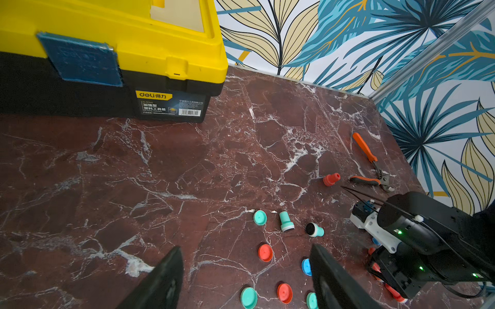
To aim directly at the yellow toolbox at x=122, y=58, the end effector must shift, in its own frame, up.
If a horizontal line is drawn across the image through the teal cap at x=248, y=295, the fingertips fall above it.
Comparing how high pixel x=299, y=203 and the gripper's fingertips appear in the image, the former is higher.
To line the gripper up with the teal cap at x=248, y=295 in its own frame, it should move 2 mm right and 232 mm down.
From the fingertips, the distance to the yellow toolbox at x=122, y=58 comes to 256 mm.
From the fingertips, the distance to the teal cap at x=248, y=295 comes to 249 mm.
